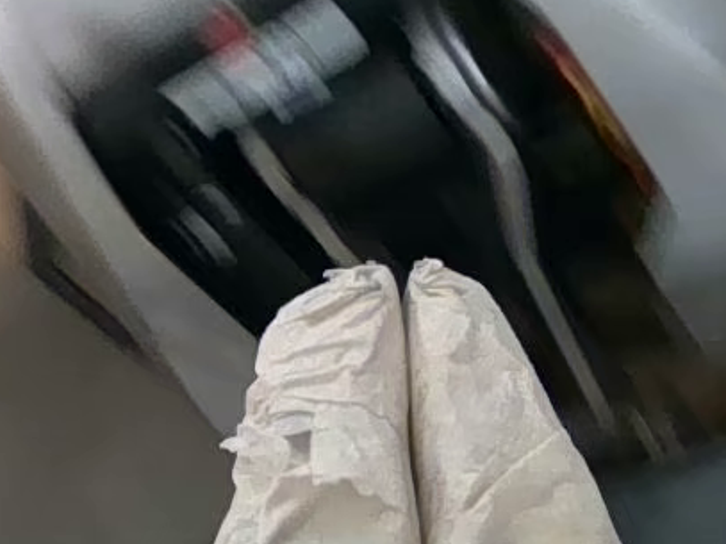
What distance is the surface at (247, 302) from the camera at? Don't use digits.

Eighty-six centimetres.

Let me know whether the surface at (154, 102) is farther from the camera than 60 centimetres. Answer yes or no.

Yes.

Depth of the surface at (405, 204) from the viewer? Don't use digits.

Seventy-eight centimetres.

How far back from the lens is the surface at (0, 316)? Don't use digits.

One hundred twenty-five centimetres.

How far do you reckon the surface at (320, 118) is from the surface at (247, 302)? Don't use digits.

Nineteen centimetres.

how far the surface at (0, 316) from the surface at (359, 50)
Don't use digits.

Seventy centimetres.

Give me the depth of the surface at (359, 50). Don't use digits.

Sixty-nine centimetres.

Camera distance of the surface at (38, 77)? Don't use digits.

Seventy-one centimetres.

